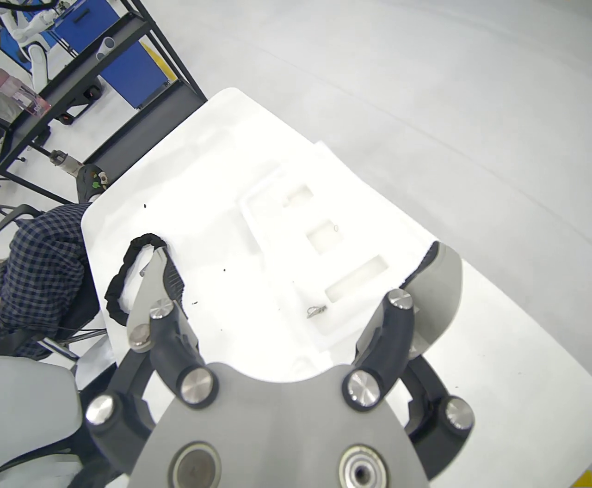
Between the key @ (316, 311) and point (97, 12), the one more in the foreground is the key @ (316, 311).
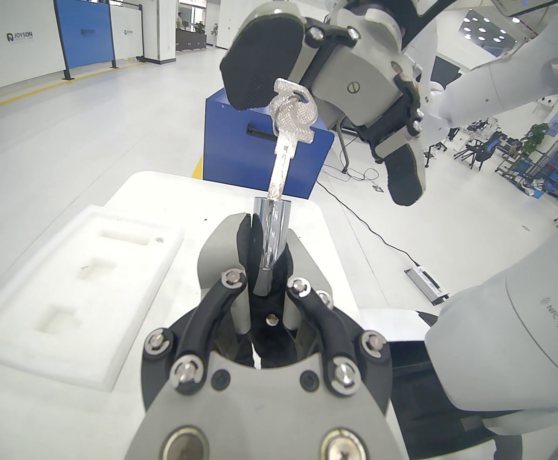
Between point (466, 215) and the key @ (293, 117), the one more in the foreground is the key @ (293, 117).
